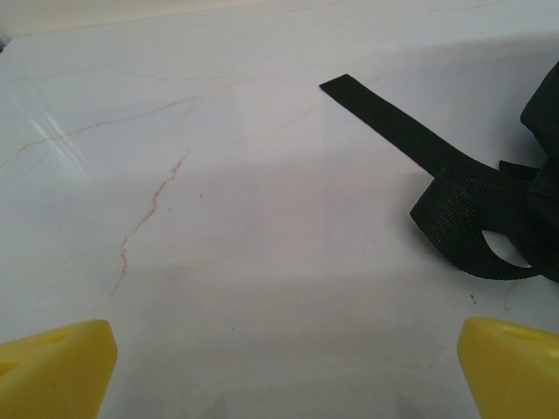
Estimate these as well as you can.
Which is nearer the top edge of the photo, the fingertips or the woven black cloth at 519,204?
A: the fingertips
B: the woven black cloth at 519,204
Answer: B: the woven black cloth at 519,204
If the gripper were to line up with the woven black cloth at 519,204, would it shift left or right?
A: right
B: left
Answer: A: right
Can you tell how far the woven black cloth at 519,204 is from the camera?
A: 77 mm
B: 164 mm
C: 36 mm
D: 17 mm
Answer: B: 164 mm
